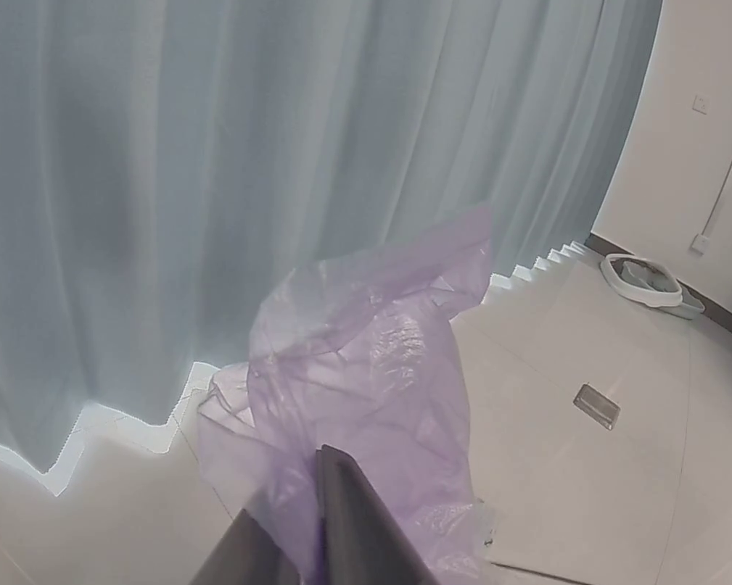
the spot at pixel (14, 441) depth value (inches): 13.3
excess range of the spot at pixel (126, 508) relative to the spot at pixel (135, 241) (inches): 2.7
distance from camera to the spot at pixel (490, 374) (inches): 34.7
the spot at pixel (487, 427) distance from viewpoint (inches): 28.9
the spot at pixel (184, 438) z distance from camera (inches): 21.0
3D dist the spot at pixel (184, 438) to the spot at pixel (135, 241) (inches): 13.8
